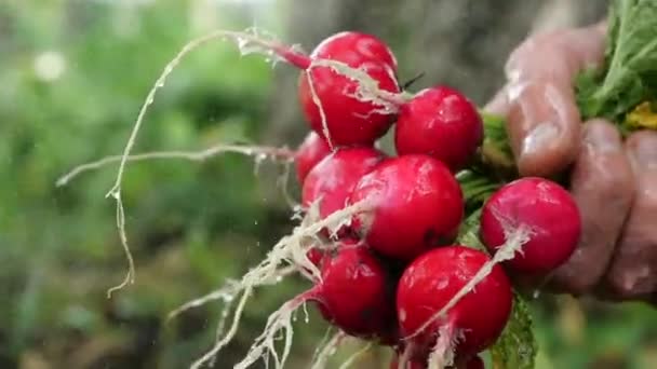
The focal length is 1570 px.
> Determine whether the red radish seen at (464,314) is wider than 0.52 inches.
Yes.
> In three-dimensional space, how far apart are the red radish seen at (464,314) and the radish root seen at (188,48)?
4.1 inches.
